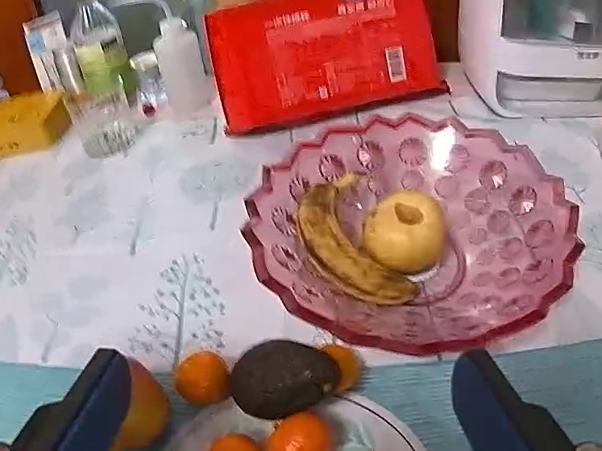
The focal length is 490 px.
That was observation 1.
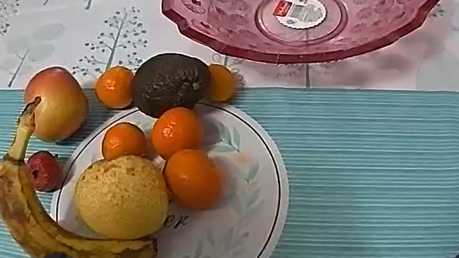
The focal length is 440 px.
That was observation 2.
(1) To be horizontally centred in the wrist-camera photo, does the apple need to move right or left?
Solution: right
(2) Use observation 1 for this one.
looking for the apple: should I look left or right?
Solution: right
